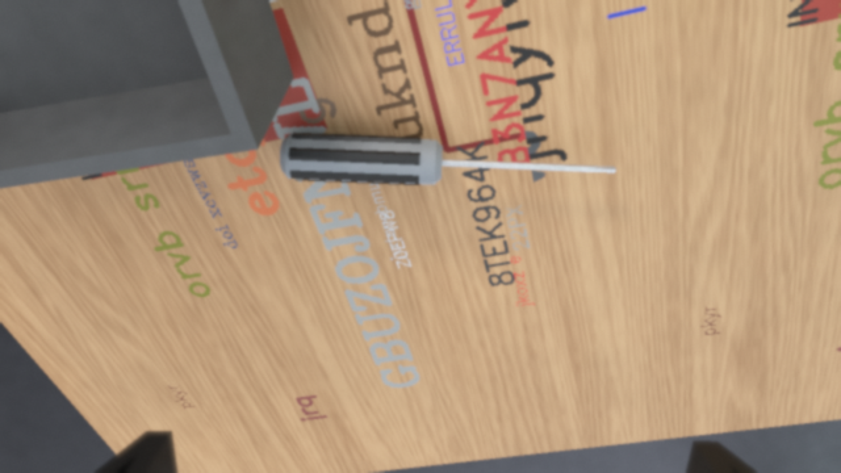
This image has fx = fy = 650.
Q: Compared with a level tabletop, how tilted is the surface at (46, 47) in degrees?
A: 0 degrees.
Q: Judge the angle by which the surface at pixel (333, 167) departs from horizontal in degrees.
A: 8 degrees.
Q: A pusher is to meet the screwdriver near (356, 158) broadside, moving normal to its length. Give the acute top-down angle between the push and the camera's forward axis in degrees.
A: 1 degree.
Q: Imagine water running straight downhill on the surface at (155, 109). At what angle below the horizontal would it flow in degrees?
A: 90 degrees.
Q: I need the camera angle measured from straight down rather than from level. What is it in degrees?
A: 37 degrees.
